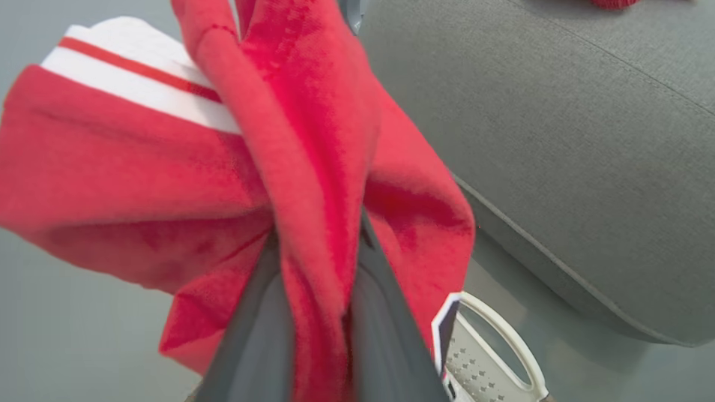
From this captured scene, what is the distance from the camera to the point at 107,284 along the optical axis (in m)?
0.44

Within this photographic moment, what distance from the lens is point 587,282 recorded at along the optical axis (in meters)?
0.45

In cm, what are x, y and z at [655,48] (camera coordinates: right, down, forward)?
(27.3, -14.0, 34.9)

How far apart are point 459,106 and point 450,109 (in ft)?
0.04

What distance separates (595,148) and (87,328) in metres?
0.59

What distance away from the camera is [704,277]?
0.37 m

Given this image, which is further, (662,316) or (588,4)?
(662,316)

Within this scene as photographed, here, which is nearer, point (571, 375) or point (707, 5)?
point (707, 5)

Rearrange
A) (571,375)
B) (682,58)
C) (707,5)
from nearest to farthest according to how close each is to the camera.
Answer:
(682,58), (707,5), (571,375)

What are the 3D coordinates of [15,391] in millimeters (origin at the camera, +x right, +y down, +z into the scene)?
(-373, 213, 359)

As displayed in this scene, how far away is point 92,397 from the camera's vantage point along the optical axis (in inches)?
14.84

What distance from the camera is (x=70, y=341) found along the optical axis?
0.40 m

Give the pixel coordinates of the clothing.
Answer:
[295, 126]

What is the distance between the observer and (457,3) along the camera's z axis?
0.41 metres

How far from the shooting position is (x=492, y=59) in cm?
40.2

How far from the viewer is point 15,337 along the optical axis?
386 millimetres

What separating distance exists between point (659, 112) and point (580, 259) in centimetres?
17.6

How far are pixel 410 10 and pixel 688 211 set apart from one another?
345 millimetres
